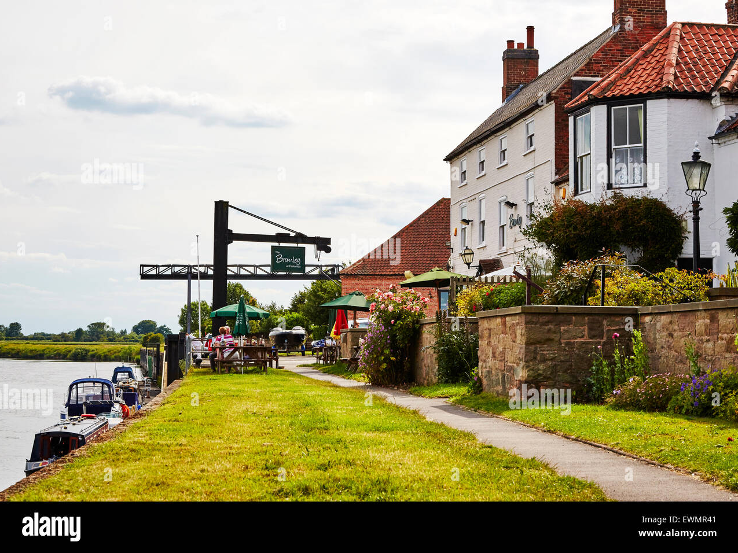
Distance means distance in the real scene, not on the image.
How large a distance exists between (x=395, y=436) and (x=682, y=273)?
932 cm

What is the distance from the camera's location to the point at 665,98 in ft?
70.3

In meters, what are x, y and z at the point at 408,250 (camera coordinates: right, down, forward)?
(2.37, -1.57, 47.22)

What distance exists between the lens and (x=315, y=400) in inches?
524

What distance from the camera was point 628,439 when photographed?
8.33 meters

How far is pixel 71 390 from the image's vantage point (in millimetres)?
31645

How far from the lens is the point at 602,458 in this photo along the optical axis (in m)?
7.66

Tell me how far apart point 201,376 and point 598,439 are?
49.4ft

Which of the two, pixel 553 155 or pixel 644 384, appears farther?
pixel 553 155

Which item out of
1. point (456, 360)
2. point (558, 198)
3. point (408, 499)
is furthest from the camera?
point (558, 198)

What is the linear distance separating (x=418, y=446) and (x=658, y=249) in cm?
1462

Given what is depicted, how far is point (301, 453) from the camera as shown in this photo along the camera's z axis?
7.66 meters

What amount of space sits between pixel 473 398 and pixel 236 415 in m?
4.22

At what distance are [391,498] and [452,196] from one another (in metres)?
33.2

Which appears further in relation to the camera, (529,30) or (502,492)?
(529,30)

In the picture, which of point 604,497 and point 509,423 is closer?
point 604,497

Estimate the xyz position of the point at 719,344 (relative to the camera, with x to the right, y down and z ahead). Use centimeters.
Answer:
(441, 86, 1000)

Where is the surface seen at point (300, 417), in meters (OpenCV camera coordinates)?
(-0.92, 1.88, 10.56)

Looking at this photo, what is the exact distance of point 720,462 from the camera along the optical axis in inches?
271

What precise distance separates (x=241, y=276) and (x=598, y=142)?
171 feet

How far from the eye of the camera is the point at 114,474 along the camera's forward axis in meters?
6.76

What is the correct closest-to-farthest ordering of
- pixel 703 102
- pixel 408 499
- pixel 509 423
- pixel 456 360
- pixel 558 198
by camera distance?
pixel 408 499, pixel 509 423, pixel 456 360, pixel 703 102, pixel 558 198

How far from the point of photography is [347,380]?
21000mm
